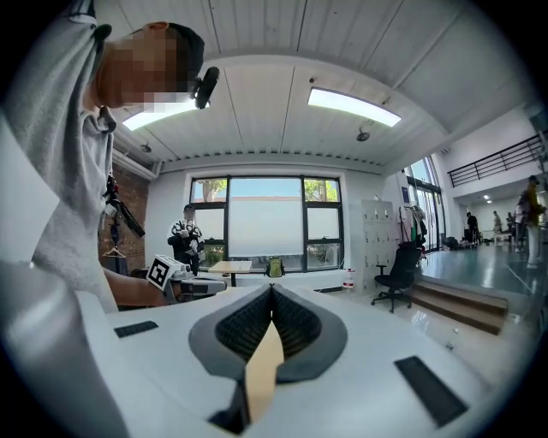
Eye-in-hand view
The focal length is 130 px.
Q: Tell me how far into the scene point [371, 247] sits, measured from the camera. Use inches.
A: 83.4in
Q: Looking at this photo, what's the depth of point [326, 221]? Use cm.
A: 291.7cm
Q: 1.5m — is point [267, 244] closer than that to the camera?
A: no
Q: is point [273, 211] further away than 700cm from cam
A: no
